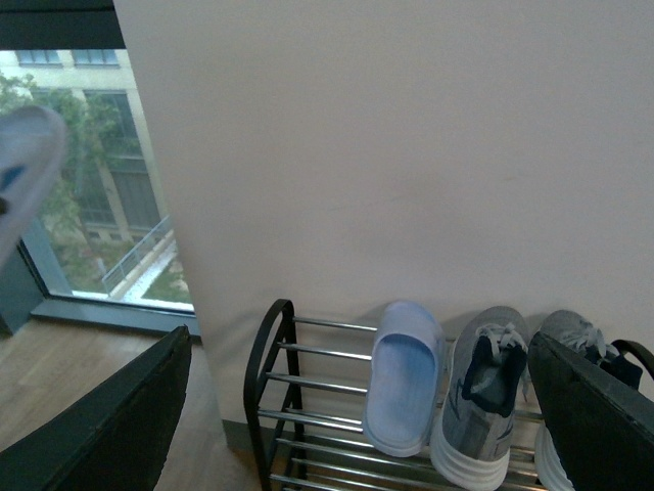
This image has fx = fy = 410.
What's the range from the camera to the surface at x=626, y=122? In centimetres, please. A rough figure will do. 44 cm
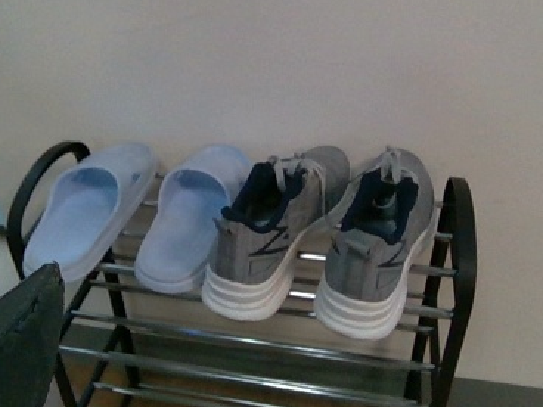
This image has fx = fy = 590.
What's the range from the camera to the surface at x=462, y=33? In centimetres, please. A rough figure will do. 55 cm
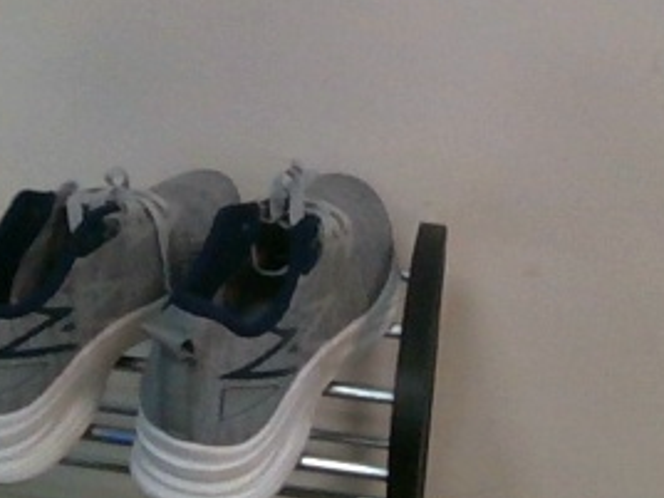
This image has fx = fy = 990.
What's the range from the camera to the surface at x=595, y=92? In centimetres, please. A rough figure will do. 59 cm
